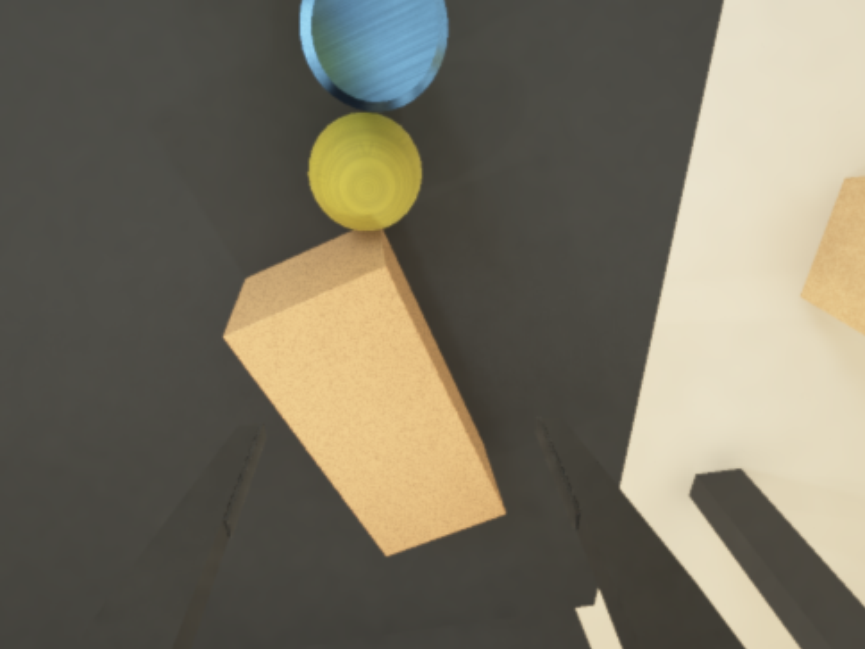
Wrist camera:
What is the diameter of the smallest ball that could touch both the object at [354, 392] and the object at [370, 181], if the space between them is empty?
0.007 meters
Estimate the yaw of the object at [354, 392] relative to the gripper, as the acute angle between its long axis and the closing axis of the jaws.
68°
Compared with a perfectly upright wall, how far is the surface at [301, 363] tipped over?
90°
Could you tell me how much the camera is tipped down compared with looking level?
59°
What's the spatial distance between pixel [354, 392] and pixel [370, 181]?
0.131 meters
